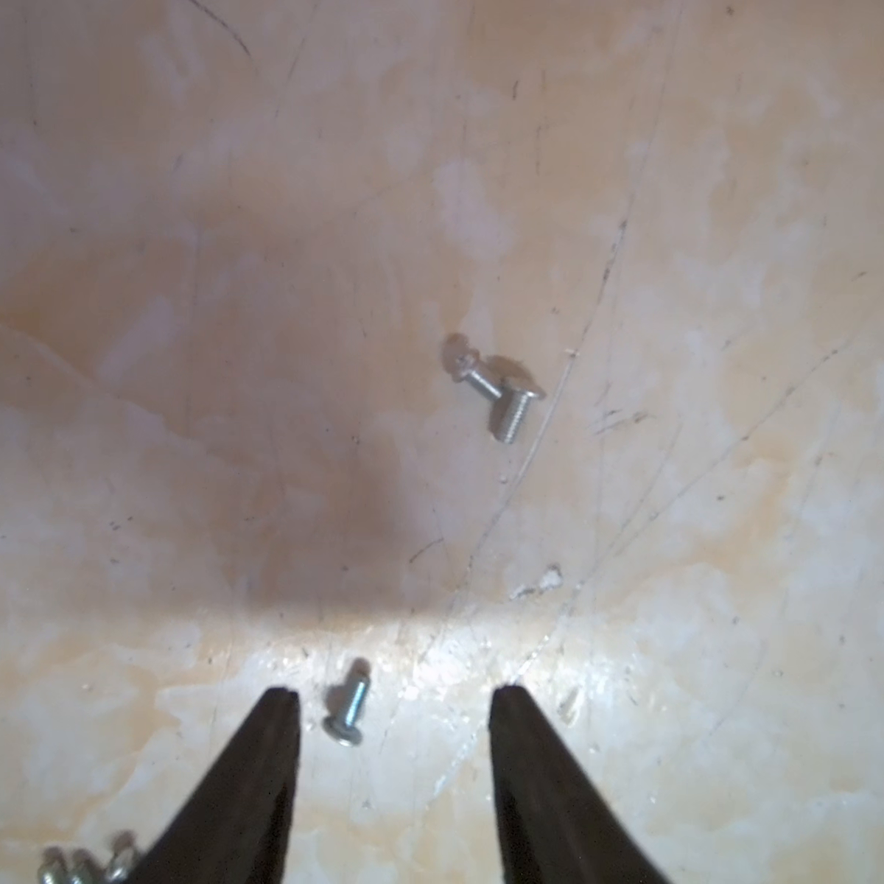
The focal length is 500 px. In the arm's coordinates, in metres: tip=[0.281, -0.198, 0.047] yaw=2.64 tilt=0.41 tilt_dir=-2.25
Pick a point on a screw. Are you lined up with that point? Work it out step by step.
Screw: at (521, 388)
Spot straight below the gripper: (378, 625)
Offset right in the picture ≈ 0.037 m
Offset up in the picture ≈ 0.060 m
Picture right, in the arm's axes = (cos(yaw), sin(yaw)) = (cos(2.64), sin(2.64)) = (-0.877, 0.481)
Picture up, in the arm's axes = (-sin(yaw), cos(yaw)) = (-0.481, -0.877)
Move = offset right × picture right + offset up × picture up = 0.037 × (-0.877, 0.481) + 0.060 × (-0.481, -0.877) = (-0.061, -0.035) m
Goal = tip + move = (0.281, -0.198) + (-0.061, -0.035) = (0.220, -0.233) m
Distance to move = √((-0.061)² + (-0.035)²) = 0.070 m
Lined up (within 0.02 m)? 0.070 ≥ 0.02, so no
